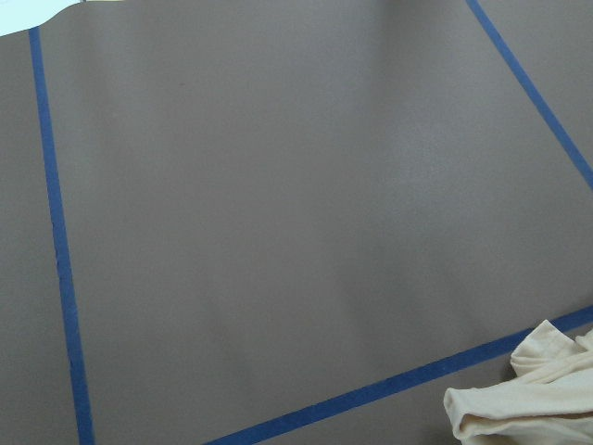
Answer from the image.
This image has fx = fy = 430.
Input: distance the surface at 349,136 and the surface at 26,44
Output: 12.5 inches.
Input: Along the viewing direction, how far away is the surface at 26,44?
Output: 15.8 inches.
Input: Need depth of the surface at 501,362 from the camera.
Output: 11.2 inches.
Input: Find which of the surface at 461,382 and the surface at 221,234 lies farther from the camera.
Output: The surface at 221,234.
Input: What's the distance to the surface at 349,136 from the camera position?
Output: 13.9 inches.
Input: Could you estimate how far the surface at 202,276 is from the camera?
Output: 12.4 inches.
